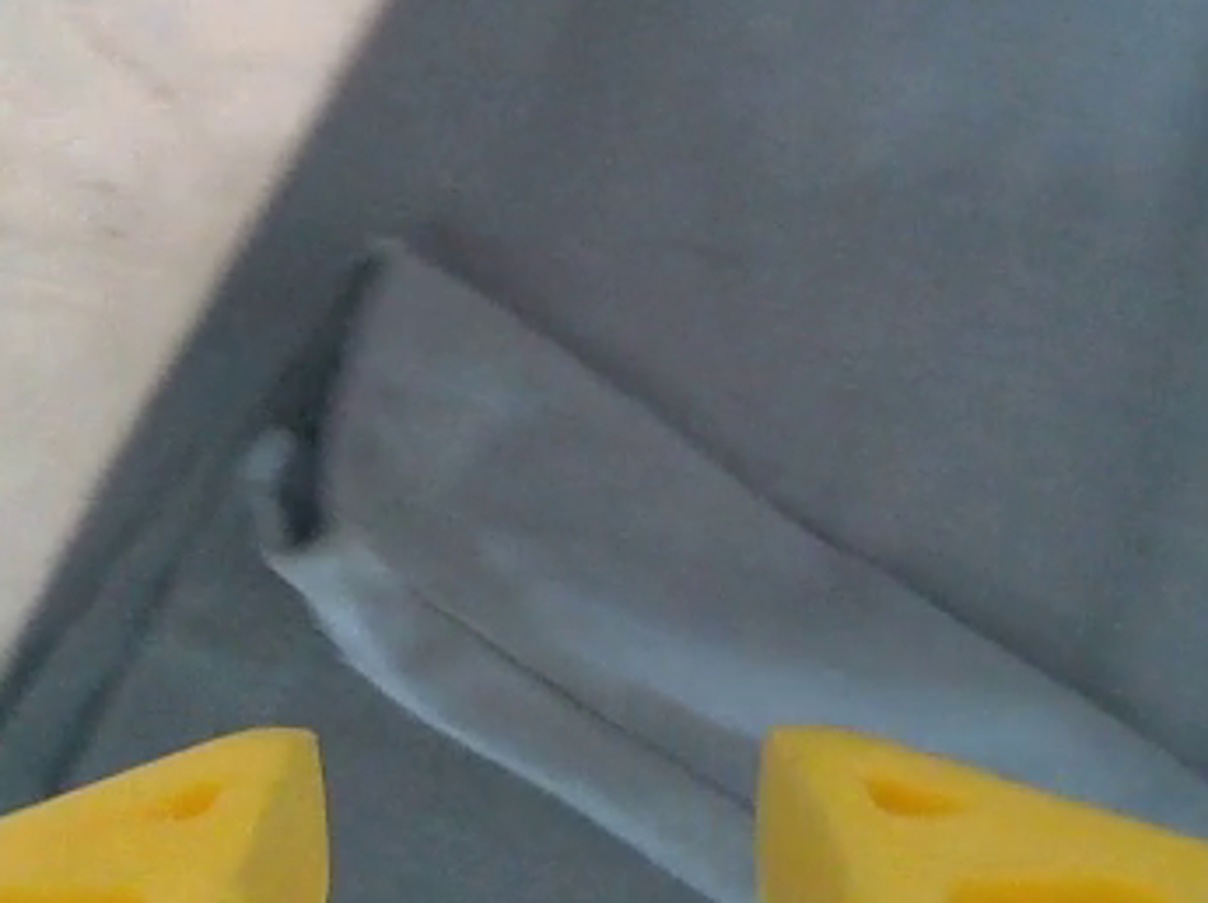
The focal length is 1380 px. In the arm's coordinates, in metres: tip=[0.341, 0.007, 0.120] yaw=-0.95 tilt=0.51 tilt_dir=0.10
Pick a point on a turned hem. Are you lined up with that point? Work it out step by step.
Turned hem: pixel (586, 610)
Spot straight below the gripper: (338, 522)
Error right in the picture ≈ 0.036 m
Error up in the picture ≈ -0.015 m
Picture right, in the arm's axes = (cos(yaw), sin(yaw)) = (cos(-0.95), sin(-0.95)) = (0.582, -0.813)
Picture up, in the arm's axes = (-sin(yaw), cos(yaw)) = (0.813, 0.582)
Move = error right × picture right + error up × picture up = 0.036 × (0.582, -0.813) + (-0.015) × (0.813, 0.582) = (0.009, -0.038) m
Goal = tip + move = (0.341, 0.007) + (0.009, -0.038) = (0.350, -0.031) m
Length of the move = √(0.009² + (-0.038)²) = 0.039 m
Lined up (within 0.02 m)? 0.039 ≥ 0.02, so no
